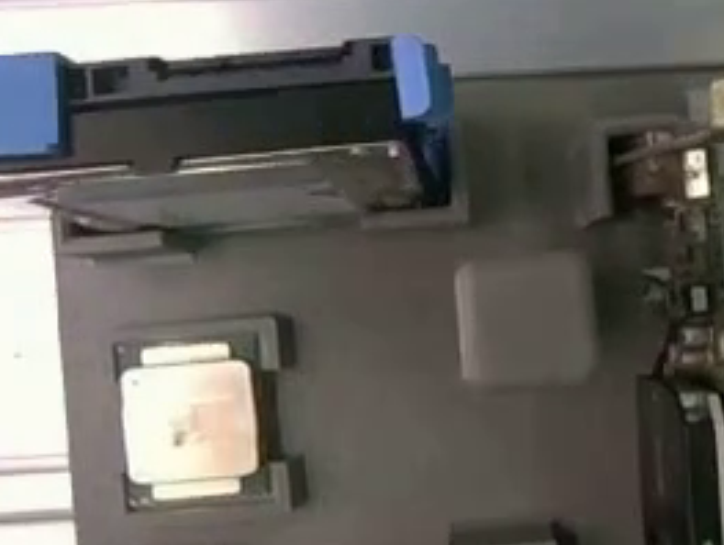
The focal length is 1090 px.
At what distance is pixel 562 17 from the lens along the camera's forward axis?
37.2 centimetres

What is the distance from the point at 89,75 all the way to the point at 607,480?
0.22 meters

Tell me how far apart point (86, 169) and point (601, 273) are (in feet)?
0.63

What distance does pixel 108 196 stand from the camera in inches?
10.23

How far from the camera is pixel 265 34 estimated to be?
383mm

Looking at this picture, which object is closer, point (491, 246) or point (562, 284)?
point (562, 284)

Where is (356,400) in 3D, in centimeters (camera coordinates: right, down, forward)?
(-0.1, 4.3, 36.7)

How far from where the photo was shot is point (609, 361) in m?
0.36

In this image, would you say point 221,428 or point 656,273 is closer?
point 656,273

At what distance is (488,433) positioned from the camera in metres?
0.36

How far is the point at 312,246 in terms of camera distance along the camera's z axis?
36.9cm

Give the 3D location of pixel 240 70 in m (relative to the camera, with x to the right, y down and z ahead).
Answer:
(-0.024, -0.041, 0.224)

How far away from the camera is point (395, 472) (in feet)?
1.20

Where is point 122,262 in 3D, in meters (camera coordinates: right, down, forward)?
(-0.079, -0.003, 0.377)

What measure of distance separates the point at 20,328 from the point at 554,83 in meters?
0.20

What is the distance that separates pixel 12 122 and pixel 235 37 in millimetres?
172

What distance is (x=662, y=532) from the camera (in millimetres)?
312

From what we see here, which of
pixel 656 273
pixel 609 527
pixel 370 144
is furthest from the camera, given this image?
pixel 609 527

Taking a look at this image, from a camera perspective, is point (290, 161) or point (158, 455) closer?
point (290, 161)

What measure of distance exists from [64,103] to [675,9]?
8.98 inches

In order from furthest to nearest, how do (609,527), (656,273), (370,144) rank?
(609,527) > (656,273) > (370,144)

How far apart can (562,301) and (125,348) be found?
184 millimetres

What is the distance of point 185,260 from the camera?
37.4cm
